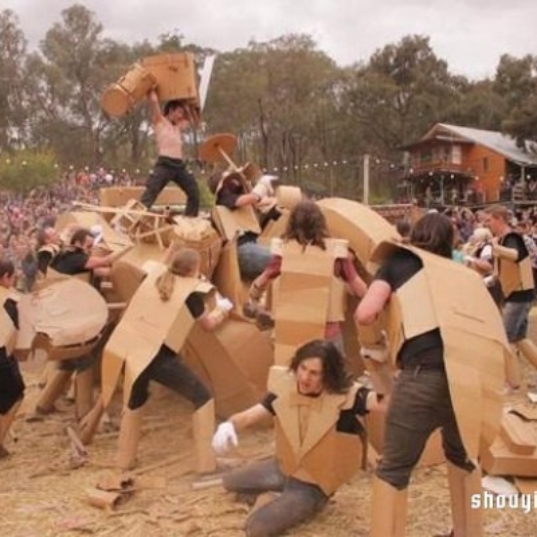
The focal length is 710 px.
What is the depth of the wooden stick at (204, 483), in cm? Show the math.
Endpoints: (191, 485), (222, 479)
Actual size ≈ 22.5 cm
Size in pixels = √((222 - 191)² + (485 - 479)²) = 32 px
Distance from the camera = focal length · actual size / size in pixels = 710 · 22.5 / 32 = 499.2 cm
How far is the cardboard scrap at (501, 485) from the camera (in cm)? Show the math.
Endpoints: (481, 483), (517, 489)
Actual size ≈ 24.4 cm
Size in pixels = √((517 - 481)² + (489 - 483)²) = 36 px
Distance from the camera = focal length · actual size / size in pixels = 710 · 24.4 / 36 = 481.2 cm
